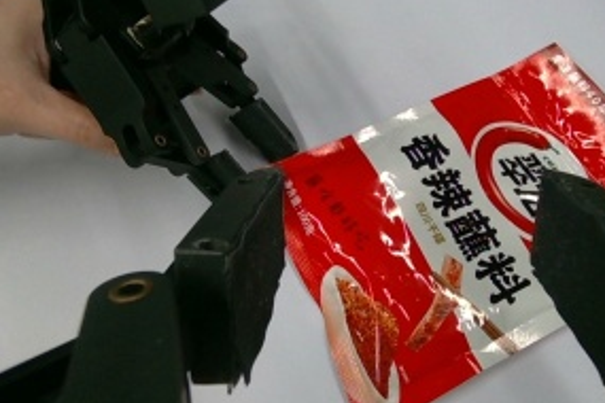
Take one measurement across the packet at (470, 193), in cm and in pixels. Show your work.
Actual size ≈ 15.2 cm
Opposite edges: (421, 107), (549, 332)
Size in the image = √((549 - 421)² + (332 - 107)²) = 259 px
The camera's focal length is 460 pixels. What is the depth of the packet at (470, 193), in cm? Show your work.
Depth = focal length × actual size / size in the image = 460 × 15.2 / 259 = 27.0 cm
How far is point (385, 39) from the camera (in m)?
0.336
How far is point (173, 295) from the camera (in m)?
0.065
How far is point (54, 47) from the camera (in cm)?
19.2
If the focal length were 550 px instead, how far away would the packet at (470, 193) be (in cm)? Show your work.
Depth = focal length × actual size / size in the image = 550 × 15.2 / 259 = 32.3 cm
